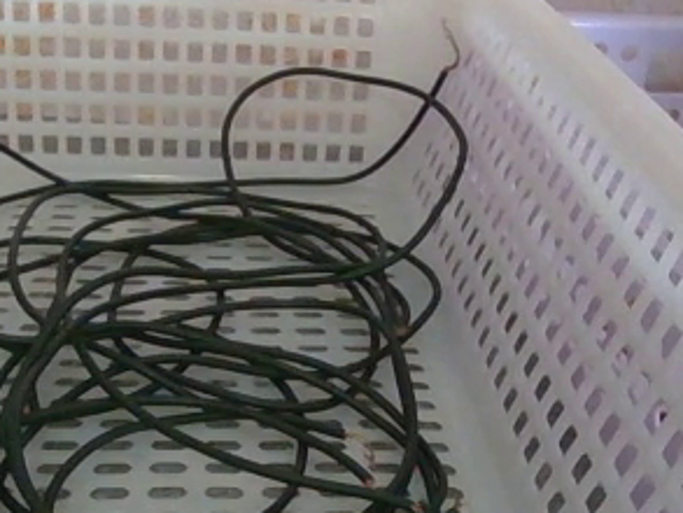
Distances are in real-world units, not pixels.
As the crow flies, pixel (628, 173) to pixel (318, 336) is 11.8 cm.
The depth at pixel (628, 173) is 24.4 cm.
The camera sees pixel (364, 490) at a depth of 24.1 cm.
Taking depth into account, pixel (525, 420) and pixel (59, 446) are 13.2 cm apart.
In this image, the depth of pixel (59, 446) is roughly 25.5 cm.
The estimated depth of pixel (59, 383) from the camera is 27.8 cm.
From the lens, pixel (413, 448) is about 26.1 cm away.
